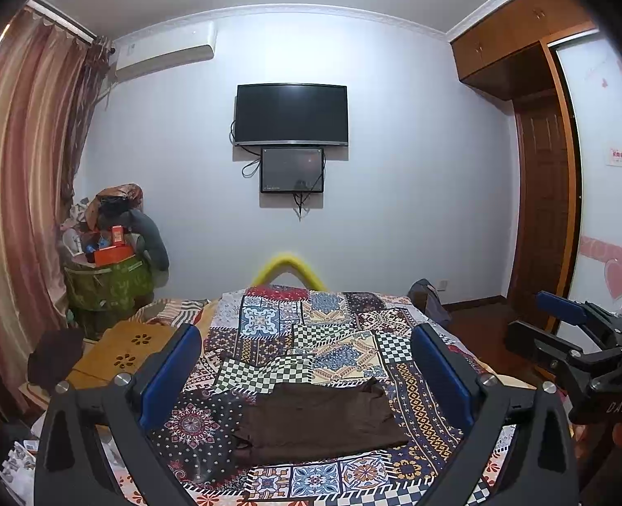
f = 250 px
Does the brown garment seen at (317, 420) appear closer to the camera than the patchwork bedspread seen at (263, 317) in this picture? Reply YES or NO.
YES
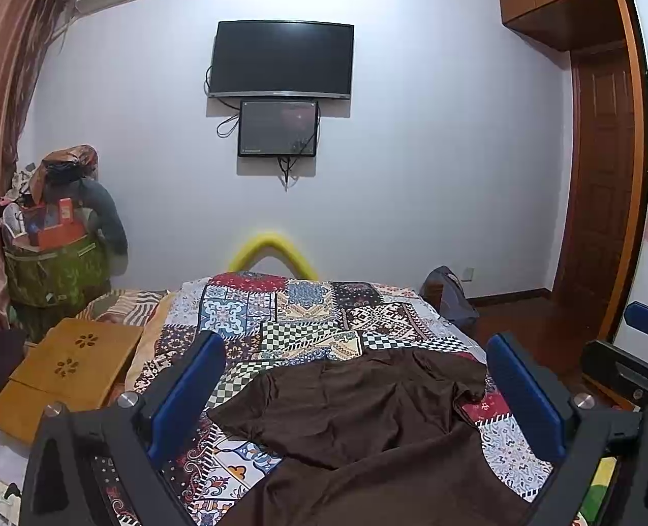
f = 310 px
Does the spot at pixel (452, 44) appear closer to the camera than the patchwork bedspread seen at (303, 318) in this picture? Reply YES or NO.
NO
